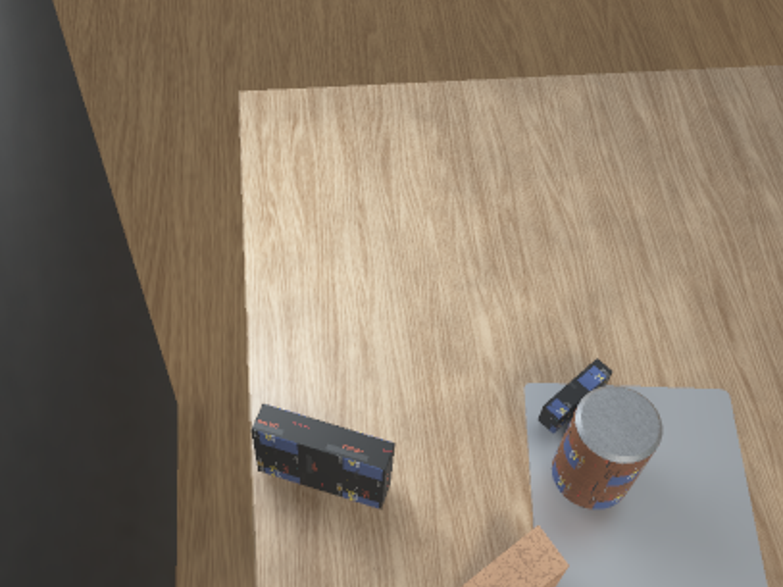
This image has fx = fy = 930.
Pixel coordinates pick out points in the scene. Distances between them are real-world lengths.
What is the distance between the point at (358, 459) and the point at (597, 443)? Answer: 8 inches
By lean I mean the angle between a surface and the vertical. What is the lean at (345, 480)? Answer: 0°
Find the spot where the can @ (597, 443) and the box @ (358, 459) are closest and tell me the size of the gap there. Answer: 6 inches
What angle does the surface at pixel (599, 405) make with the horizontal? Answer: 1°
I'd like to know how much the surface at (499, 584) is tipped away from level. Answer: 34°
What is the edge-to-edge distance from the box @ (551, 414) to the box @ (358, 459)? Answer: 6 inches
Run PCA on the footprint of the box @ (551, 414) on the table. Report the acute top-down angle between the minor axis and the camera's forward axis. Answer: 44°
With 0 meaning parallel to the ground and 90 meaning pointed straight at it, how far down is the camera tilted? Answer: 54°
